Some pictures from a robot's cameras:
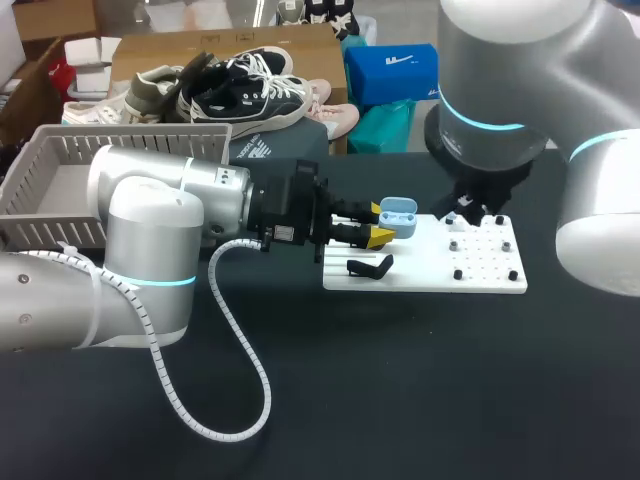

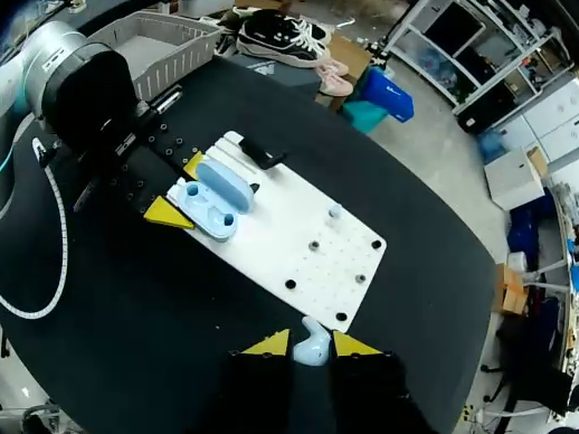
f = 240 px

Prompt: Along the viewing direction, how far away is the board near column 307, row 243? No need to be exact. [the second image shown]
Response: 31 centimeters

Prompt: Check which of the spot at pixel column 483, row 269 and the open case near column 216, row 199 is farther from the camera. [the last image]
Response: the spot at pixel column 483, row 269

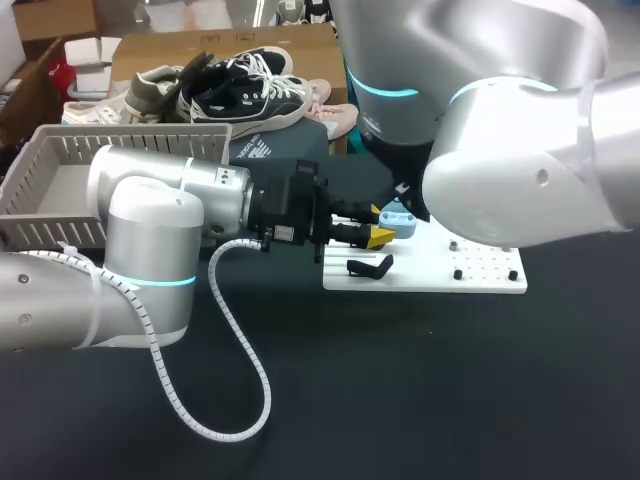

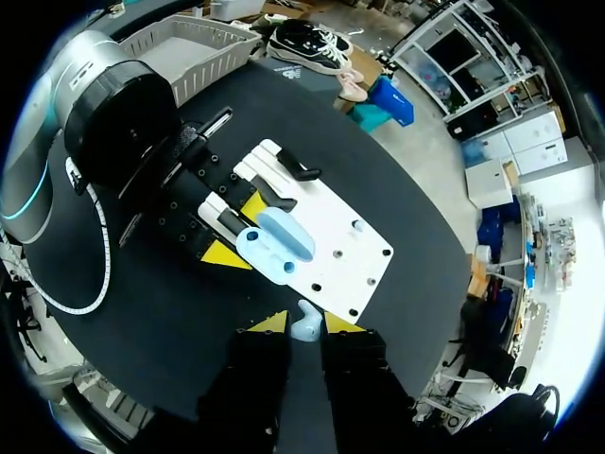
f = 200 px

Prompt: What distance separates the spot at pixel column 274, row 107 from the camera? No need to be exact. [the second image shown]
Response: 39 centimeters

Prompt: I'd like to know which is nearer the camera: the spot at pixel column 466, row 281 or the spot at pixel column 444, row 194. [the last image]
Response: the spot at pixel column 466, row 281

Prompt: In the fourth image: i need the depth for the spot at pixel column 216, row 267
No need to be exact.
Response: 25 centimeters

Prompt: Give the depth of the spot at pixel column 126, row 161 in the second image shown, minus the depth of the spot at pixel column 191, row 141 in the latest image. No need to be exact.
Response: 4 centimeters

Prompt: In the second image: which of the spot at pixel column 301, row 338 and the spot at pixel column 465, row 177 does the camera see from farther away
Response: the spot at pixel column 465, row 177

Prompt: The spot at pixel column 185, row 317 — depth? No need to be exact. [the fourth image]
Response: 23 centimeters

